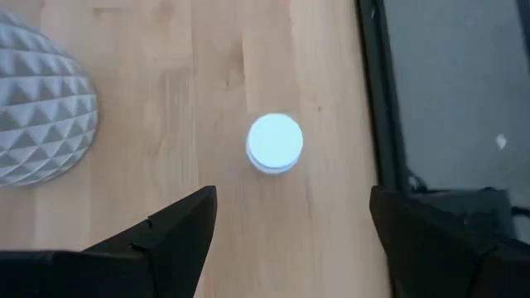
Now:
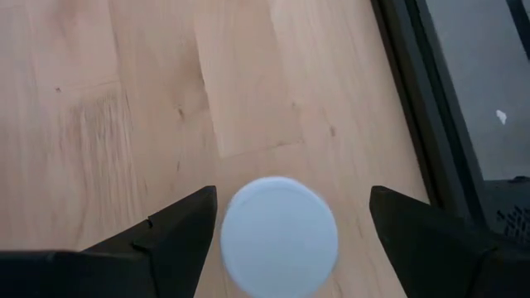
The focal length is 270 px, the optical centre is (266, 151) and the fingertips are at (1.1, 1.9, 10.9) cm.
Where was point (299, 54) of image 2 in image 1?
[305, 54]
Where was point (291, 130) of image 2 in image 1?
[293, 102]
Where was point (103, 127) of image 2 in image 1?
[178, 86]
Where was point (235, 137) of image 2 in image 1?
[258, 103]
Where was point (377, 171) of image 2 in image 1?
[344, 143]
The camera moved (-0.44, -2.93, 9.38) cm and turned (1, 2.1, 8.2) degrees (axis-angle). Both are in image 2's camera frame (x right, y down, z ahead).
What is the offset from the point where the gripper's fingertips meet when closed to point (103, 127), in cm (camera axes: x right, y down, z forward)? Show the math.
In image 1: (178, 86)
Lens distortion: small
Corrected for the turn = (178, 86) rotated by (-1, -2.1, -8.2) degrees = (159, 104)
Shift in x = 159 - 103 = 56 px
Pixels from centre = 159 - 266 = -107 px
Depth = (focal length × move right - pixels from centre × move ahead) / shift = (270 × (-0.44) - (-107) × 9.38) / 56 = (-118.8 - (-1003.66)) / 56 = 884.86 / 56 = 15.8 cm
Right of the camera = (x - centre x) × depth / focal length = (103 - 266) × 15.8 / 270 = -9.5 cm
Down from the camera = (y - centre y) × depth / focal length = (127 - 151) × 15.8 / 270 = -1.4 cm
Offset = (right, down, depth) - fingertips = (-9.5, -1.4, 15.8) - (1.1, 1.9, 10.9) = (-10.6, -3.3, 4.9) cm
Would closing now pinch that exact spot? no
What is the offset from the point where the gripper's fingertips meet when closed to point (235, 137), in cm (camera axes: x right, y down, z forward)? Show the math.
In image 1: (258, 103)
Lens distortion: small
Corrected for the turn = (258, 103) rotated by (-1, -2.1, -8.2) degrees = (242, 110)
Shift in y = 110 - 137 = -27 px
Pixels from centre = 110 - 151 = -41 px
Depth = (focal length × move down - pixels from centre × move ahead) / shift = (270 × (-2.93) - (-41) × 9.38) / (-27) = (-791.1 - (-384.58)) / (-27) = -406.52 / (-27) = 15.1 cm
Right of the camera = (x - centre x) × depth / focal length = (235 - 266) × 15.1 / 270 = -1.7 cm
Down from the camera = (y - centre y) × depth / focal length = (137 - 151) × 15.1 / 270 = -0.8 cm
Offset = (right, down, depth) - fingertips = (-1.7, -0.8, 15.1) - (1.1, 1.9, 10.9) = (-2.8, -2.7, 4.2) cm
Would closing now pinch that exact spot? no
